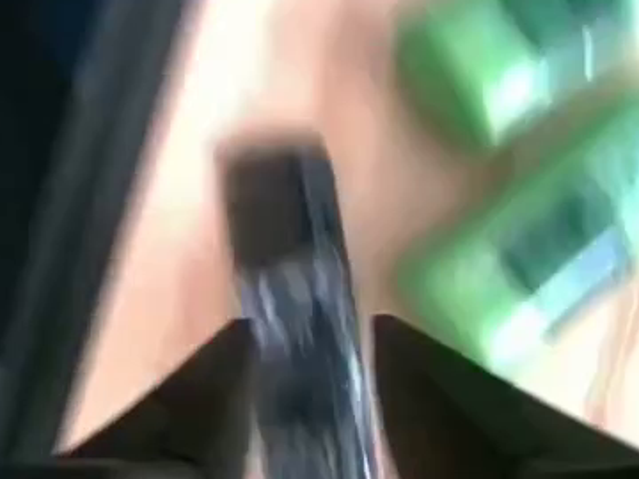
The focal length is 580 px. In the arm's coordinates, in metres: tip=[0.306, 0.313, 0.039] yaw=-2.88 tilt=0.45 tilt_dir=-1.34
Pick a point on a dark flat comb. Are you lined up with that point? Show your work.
Dark flat comb: at (283, 256)
Where the gripper would land: (316, 331)
Offset right in the picture ≈ -0.007 m
Offset up in the picture ≈ 0.015 m
Picture right, in the arm's axes = (cos(yaw), sin(yaw)) = (cos(-2.88), sin(-2.88)) = (-0.966, -0.259)
Picture up, in the arm's axes = (-sin(yaw), cos(yaw)) = (0.259, -0.966)
Move = offset right × picture right + offset up × picture up = -0.007 × (-0.966, -0.259) + 0.015 × (0.259, -0.966) = (0.011, -0.013) m
New position = tip + move = (0.306, 0.313) + (0.011, -0.013) = (0.317, 0.300) m
Distance to move = √(0.011² + (-0.013)²) = 0.017 m
Lined up (within 0.02 m)? 0.017 < 0.02, so yes
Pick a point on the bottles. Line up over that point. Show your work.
Bottles: at (575, 222)
Where the gripper would land: (316, 331)
Offset right in the picture ≈ 0.062 m
Offset up in the picture ≈ 0.024 m
Picture right, in the arm's axes = (cos(yaw), sin(yaw)) = (cos(-2.88), sin(-2.88)) = (-0.966, -0.259)
Picture up, in the arm's axes = (-sin(yaw), cos(yaw)) = (0.259, -0.966)
Move = offset right × picture right + offset up × picture up = 0.062 × (-0.966, -0.259) + 0.024 × (0.259, -0.966) = (-0.054, -0.039) m
New position = tip + move = (0.306, 0.313) + (-0.054, -0.039) = (0.252, 0.274) m
Distance to move = √((-0.054)² + (-0.039)²) = 0.067 m
Lined up before the move (within 0.02 m)? 0.067 ≥ 0.02, so no
